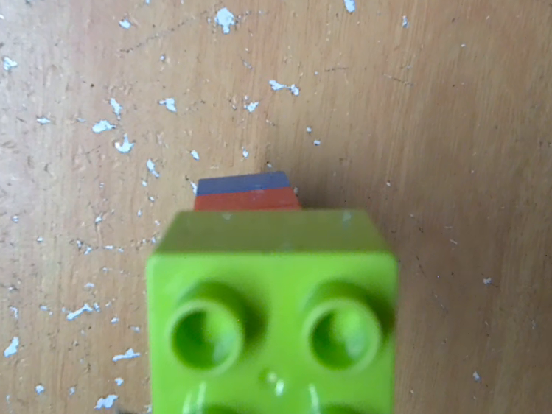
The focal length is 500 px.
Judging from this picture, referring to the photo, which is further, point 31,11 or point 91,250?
point 91,250

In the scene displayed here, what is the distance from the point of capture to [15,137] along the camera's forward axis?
205mm

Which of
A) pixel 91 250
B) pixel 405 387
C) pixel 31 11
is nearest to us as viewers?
pixel 31 11

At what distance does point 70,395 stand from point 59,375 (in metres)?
0.011

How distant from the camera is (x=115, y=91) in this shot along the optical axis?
0.202 metres

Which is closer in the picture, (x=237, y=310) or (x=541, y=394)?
(x=237, y=310)

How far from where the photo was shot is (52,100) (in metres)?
0.202

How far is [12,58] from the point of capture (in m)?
0.196

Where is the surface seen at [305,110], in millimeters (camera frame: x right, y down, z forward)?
(13, -40, 211)

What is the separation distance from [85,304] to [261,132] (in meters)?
0.110

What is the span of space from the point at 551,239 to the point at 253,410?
0.215m

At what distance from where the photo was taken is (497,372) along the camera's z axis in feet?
0.838

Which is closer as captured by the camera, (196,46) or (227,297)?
(227,297)

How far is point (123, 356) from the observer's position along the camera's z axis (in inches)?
9.41

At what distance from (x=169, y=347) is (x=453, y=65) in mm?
189

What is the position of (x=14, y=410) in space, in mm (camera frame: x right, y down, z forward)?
(-125, 89, 243)

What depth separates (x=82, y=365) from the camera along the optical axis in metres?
0.239

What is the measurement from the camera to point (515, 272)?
241 mm

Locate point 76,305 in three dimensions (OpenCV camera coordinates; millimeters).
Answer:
(-92, 41, 230)

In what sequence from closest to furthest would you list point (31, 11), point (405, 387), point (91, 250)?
1. point (31, 11)
2. point (91, 250)
3. point (405, 387)

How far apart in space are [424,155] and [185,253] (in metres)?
0.178

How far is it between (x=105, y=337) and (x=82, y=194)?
65mm

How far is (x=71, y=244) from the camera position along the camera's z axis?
221 mm
